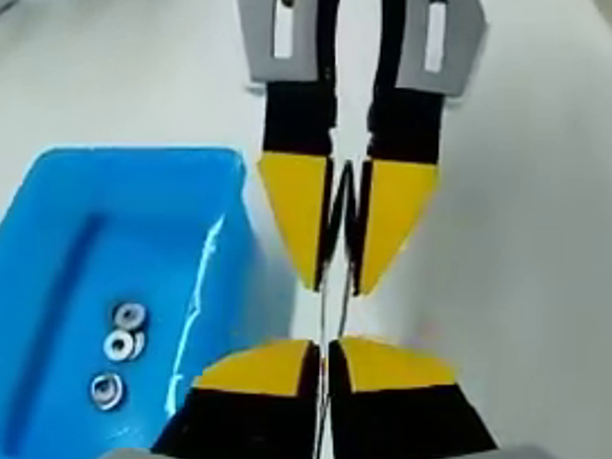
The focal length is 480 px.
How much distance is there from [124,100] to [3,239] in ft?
0.576

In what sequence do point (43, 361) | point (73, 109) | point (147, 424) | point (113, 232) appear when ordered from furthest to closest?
1. point (73, 109)
2. point (113, 232)
3. point (43, 361)
4. point (147, 424)

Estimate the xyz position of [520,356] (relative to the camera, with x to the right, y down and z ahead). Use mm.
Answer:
(93, 61, 191)

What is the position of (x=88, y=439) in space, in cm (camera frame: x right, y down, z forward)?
(-9.7, 10.1, 18.6)

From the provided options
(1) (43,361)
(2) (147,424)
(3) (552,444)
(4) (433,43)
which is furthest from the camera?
(1) (43,361)

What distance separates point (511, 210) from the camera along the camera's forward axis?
238 millimetres

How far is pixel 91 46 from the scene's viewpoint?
400 mm

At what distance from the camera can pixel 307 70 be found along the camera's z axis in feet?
0.452

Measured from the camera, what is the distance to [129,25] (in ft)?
1.357

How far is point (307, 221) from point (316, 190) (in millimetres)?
10

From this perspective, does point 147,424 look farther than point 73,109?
No

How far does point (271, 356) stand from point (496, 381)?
125mm

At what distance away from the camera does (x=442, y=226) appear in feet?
0.784

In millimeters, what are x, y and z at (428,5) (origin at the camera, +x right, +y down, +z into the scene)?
(38, -68, 131)

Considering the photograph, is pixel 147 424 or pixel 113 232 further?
pixel 113 232

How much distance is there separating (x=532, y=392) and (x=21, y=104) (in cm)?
42.6

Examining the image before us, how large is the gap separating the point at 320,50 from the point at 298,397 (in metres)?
0.101

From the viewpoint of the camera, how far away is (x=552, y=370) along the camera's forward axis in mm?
185

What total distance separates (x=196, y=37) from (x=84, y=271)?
0.779ft

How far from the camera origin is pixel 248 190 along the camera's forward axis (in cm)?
27.2

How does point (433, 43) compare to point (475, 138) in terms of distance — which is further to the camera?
point (475, 138)

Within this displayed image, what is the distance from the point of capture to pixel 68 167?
0.765 ft

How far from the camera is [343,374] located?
10.1cm
